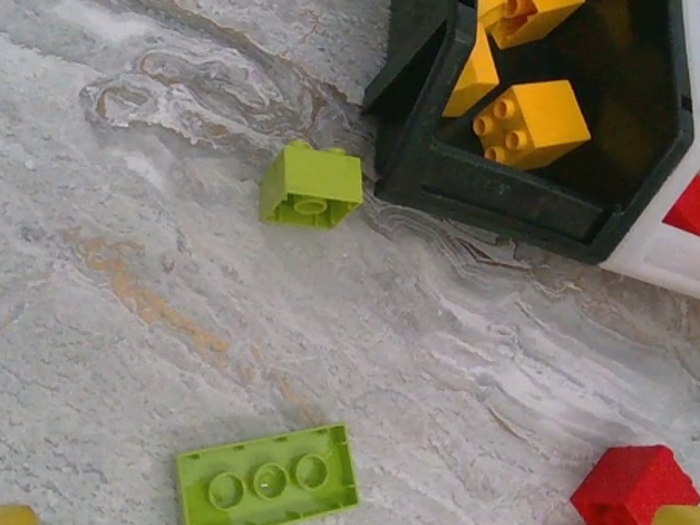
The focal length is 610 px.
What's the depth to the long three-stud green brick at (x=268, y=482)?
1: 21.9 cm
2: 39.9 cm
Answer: 1
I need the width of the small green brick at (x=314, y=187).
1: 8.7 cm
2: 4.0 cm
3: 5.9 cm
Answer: 2
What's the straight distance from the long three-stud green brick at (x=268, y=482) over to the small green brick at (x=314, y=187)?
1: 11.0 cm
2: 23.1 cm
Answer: 1
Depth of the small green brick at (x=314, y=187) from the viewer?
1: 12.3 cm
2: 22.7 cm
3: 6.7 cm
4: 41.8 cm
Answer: 2
